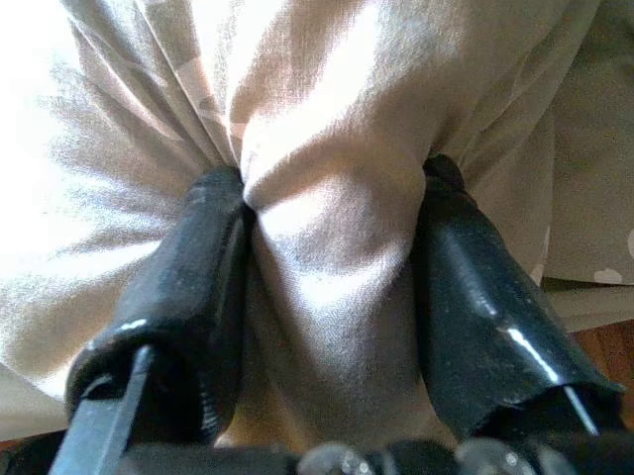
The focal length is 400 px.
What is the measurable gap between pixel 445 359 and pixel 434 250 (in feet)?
0.056

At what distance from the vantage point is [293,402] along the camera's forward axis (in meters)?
0.071

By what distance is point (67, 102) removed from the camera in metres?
0.088

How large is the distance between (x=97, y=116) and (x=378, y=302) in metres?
0.074

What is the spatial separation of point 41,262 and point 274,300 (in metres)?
0.057

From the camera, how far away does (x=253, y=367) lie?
0.070 meters

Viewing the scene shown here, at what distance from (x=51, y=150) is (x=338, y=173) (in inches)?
2.79

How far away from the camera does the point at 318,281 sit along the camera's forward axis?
65mm

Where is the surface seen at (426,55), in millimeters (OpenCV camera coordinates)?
(16, -26, 58)

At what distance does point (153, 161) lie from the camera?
0.089m

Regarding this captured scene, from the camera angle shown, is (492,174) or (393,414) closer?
(393,414)

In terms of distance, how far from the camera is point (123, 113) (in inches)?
3.44

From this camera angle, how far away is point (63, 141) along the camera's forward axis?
89 millimetres

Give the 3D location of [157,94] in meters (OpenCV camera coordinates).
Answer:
(-0.035, -0.030, 0.085)

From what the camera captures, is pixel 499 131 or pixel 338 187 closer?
pixel 338 187

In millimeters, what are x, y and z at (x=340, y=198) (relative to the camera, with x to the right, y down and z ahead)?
(3, -5, 62)

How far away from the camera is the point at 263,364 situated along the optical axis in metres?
0.071

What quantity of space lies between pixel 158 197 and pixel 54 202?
0.024 metres

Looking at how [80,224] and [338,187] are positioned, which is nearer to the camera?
[338,187]

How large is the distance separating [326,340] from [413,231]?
0.077 feet

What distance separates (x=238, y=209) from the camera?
0.070 meters
